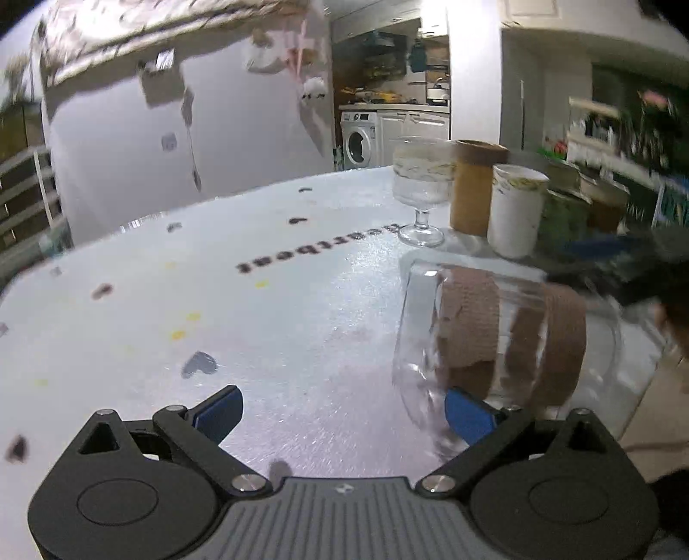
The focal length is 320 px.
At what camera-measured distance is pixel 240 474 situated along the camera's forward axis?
0.064 metres

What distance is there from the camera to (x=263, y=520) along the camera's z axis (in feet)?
0.162

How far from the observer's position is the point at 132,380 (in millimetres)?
209

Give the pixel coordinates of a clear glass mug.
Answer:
(503, 341)

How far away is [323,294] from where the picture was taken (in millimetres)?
294

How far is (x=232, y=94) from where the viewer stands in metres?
0.932

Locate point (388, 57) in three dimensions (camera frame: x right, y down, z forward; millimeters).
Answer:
(464, -2598, 2461)

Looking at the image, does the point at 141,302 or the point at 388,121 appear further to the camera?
the point at 388,121

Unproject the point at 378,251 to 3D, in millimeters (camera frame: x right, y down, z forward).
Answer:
(41, -70, 358)

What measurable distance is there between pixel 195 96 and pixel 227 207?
75.0 centimetres

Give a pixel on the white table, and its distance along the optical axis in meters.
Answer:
(280, 328), 0.257 meters

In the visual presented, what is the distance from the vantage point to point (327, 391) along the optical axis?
20.3cm

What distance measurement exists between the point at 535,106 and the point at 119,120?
2263mm

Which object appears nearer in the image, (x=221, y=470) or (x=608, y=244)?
(x=221, y=470)

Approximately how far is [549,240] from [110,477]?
436 mm

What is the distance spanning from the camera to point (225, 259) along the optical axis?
36.7 centimetres

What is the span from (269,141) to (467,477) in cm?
130.0

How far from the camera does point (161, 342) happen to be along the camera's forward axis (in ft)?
0.810

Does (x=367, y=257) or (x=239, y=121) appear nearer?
(x=367, y=257)
